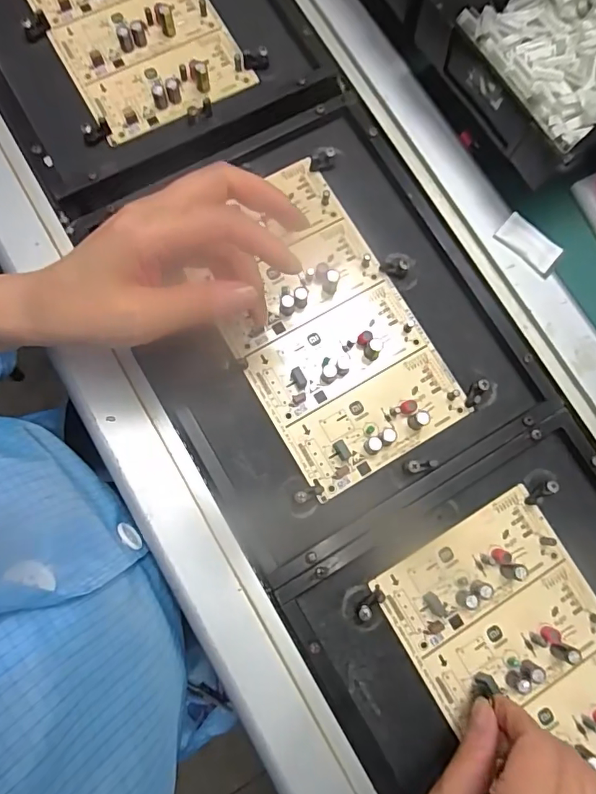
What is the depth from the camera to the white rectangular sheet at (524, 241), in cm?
35.1
